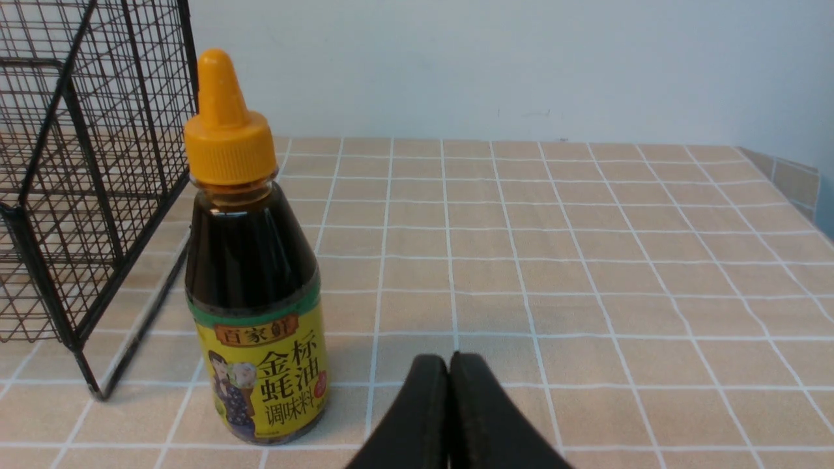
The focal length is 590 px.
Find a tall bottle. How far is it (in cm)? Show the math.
Position in the image: (253, 284)
Edges: (187, 253), (304, 239)
Size in pixels = √((304 - 187)² + (253 - 239)²) = 118 px
Real size ≈ 4.6 cm
Distance from the camera = focal length · real size / size in pixels = 590 · 4.6 / 118 = 23.0 cm
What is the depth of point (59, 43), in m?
0.52
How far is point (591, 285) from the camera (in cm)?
40.7
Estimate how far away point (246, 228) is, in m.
0.23
